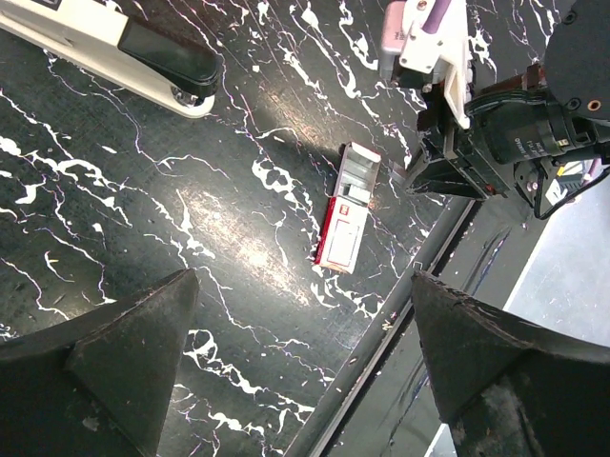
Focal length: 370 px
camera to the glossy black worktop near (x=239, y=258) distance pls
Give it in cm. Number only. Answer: 32.7
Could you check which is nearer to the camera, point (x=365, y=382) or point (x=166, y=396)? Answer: point (x=166, y=396)
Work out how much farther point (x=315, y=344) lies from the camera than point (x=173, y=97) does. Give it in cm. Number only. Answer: 7.3
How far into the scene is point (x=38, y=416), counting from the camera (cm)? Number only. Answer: 6.3
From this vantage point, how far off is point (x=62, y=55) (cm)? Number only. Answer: 26.2
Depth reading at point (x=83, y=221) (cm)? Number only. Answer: 27.3
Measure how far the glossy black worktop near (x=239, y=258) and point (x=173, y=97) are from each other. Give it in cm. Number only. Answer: 14.2
